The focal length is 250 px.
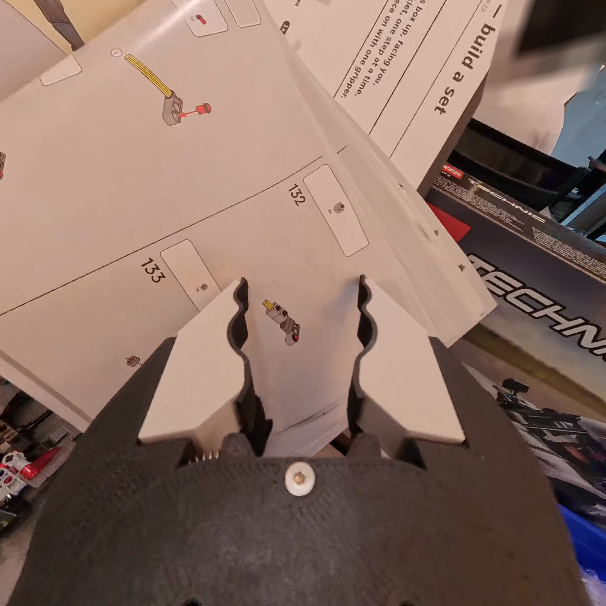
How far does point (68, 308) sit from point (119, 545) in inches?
4.55

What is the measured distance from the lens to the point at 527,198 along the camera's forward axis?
72.6 centimetres

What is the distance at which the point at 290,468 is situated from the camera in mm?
51

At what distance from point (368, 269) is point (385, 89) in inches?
4.13

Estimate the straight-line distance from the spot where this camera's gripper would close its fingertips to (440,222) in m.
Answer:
0.092

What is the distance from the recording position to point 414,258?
151 millimetres

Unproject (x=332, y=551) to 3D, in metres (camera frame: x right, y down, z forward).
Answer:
(0.005, 0.040, 0.041)

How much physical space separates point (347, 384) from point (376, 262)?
78 mm

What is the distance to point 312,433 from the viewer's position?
162 mm

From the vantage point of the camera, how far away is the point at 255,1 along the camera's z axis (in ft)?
0.453

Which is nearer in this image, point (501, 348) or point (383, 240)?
point (383, 240)

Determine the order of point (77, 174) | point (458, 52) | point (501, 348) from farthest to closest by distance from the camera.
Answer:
point (501, 348) → point (458, 52) → point (77, 174)

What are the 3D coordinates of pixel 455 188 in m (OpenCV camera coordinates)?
(0.096, -0.072, 0.160)

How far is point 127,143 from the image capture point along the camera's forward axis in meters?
0.122

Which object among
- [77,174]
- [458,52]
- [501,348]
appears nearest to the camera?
[77,174]

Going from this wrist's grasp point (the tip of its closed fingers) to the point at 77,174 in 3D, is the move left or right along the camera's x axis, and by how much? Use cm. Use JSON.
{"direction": "left", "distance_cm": 10.0}

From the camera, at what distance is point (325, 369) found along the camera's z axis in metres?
0.157

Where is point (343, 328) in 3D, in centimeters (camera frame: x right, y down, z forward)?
(2.5, 1.6, 15.4)

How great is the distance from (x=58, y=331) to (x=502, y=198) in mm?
277

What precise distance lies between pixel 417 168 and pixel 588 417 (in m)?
0.206

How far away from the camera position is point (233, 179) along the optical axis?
0.444ft

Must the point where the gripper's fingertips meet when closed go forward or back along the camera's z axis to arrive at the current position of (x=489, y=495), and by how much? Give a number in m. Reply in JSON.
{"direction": "back", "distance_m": 0.102}

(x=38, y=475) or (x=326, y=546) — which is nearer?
(x=326, y=546)

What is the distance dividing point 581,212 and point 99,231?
116.7cm

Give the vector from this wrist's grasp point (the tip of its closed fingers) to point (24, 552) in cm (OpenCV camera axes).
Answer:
(-20.7, 20.0, 3.6)

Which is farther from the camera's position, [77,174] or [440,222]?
[440,222]

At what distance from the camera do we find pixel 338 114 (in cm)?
14.8
